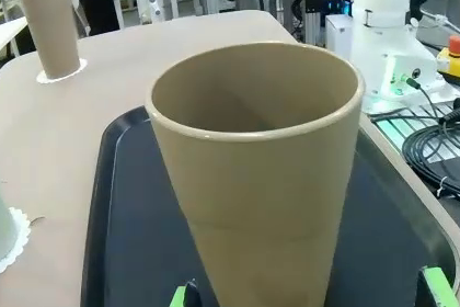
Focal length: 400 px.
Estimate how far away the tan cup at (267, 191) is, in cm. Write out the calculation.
Real size ≈ 7.2 cm
Endpoints: (186, 219), (352, 163)
Apparent size = √((352 − 186)² + (219 − 163)²) = 175 px
Distance = focal length × real size ÷ apparent size = 400 × 7.2 ÷ 175 = 16.5 cm
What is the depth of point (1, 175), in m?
0.374
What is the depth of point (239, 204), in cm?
14.0
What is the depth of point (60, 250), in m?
0.291
